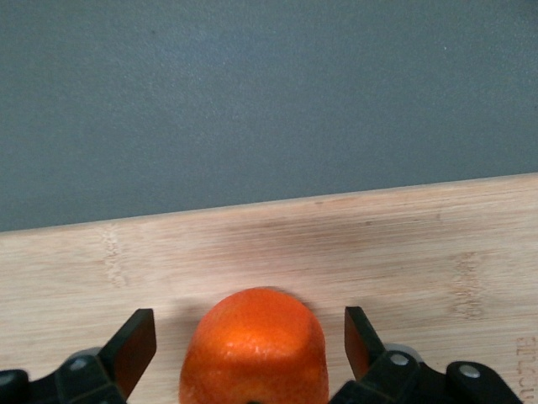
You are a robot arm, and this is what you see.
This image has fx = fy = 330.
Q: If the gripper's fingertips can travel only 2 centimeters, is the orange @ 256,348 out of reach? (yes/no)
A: Yes
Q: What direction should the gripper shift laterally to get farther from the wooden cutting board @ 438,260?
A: Left
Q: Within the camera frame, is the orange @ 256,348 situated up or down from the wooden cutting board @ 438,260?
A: Down
